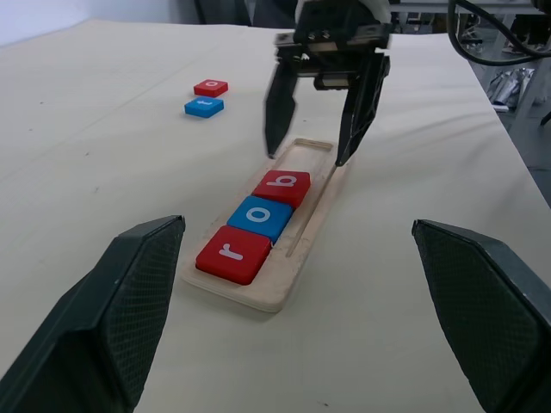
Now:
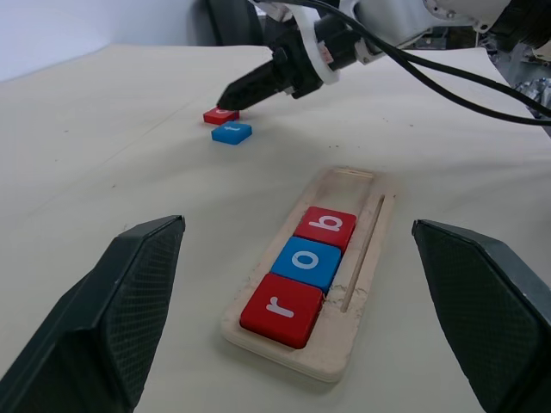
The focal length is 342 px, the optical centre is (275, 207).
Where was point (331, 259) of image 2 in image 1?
[282, 214]
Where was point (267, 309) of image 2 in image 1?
[219, 253]
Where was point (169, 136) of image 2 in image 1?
[144, 109]
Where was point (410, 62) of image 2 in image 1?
moved
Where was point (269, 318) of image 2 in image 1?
[221, 261]
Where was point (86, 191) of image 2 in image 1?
[61, 158]
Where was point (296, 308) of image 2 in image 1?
[246, 253]
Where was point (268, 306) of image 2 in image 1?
[220, 251]
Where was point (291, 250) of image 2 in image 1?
[247, 207]
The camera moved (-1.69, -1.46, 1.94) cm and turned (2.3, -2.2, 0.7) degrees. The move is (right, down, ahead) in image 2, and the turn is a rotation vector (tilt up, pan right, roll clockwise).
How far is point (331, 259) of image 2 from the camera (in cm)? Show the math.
Match in image 1: (282, 214)
Lens distortion: small
With the camera's turn undone = (282, 214) rotated by (-2.3, 2.2, -0.7) degrees = (295, 228)
Parallax in x = 295 - 331 = -36 px
Pixels from centre = 295 - 275 = 20 px
Depth = (focal length * move right - pixels from centre * move ahead) / parallax = (342 * (-1.69) - 20 * 1.94) / (-36) = (-577.98 - 38.8) / (-36) = -616.78 / (-36) = 17.1 cm
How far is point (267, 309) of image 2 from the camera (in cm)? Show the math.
Match in image 1: (219, 253)
Lens distortion: small
With the camera's turn undone = (219, 253) rotated by (-2.3, 2.2, -0.7) degrees = (233, 267)
Parallax in y = 267 - 309 = -42 px
Pixels from centre = 267 - 207 = 60 px
Depth = (focal length * move down - pixels from centre * move ahead) / parallax = (342 * (-1.46) - 60 * 1.94) / (-42) = (-499.32 - 116.4) / (-42) = -615.72 / (-42) = 14.7 cm
